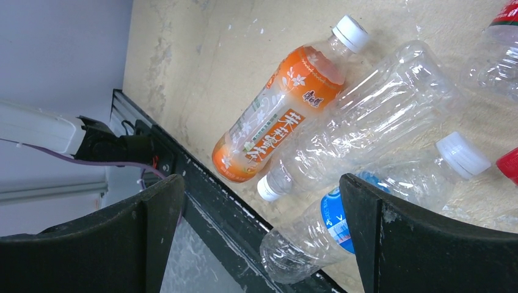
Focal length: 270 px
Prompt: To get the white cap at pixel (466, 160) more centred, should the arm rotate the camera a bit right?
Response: yes

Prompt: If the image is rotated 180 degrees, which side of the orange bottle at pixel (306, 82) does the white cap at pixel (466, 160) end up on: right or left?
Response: left

